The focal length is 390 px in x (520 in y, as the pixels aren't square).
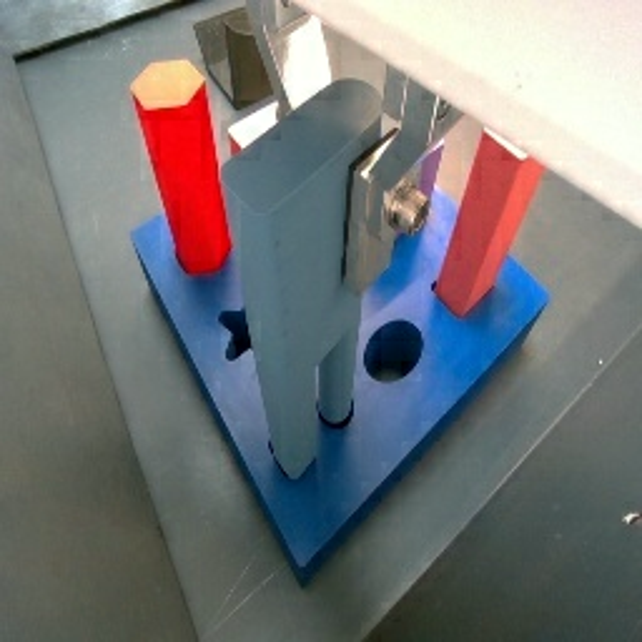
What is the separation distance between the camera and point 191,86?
0.22m

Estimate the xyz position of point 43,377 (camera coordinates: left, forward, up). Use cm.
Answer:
(17.9, 25.7, -2.7)

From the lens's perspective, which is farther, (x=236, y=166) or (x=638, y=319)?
(x=638, y=319)

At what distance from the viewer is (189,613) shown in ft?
0.77

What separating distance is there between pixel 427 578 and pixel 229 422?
141 mm

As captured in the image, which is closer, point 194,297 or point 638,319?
point 194,297

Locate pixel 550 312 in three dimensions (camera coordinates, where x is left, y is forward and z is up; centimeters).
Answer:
(-20.7, 34.1, 0.8)

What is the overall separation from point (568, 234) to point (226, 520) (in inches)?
14.63

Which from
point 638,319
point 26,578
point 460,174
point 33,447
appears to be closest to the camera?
point 26,578

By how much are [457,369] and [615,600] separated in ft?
0.44

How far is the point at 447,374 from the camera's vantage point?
25.5 centimetres

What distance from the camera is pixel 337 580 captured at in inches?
9.64

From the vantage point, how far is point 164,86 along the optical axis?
0.713 ft

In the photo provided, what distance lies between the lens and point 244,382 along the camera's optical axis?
251 millimetres

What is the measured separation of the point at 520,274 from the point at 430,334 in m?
0.09

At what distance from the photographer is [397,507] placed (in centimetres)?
26.5

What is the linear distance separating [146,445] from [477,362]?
0.772ft

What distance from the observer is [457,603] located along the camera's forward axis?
7.61 inches

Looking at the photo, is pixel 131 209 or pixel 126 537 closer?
pixel 126 537

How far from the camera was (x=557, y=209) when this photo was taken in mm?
401

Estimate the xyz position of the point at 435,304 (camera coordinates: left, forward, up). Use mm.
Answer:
(-87, 281, 10)

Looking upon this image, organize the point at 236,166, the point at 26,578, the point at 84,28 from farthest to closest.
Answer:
the point at 84,28
the point at 26,578
the point at 236,166

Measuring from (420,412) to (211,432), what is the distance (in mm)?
148
